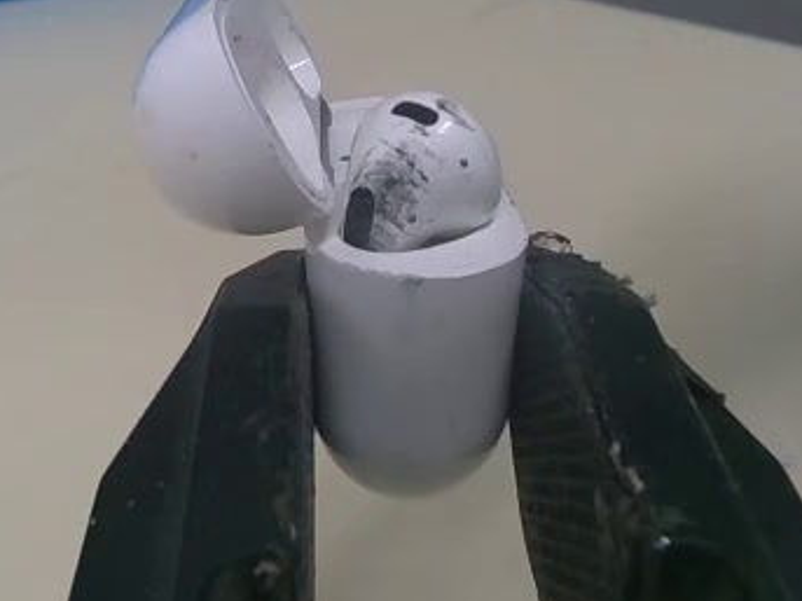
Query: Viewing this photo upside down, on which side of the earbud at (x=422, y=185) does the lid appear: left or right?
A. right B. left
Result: A.
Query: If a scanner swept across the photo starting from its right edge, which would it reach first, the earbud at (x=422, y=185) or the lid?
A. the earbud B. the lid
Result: A.
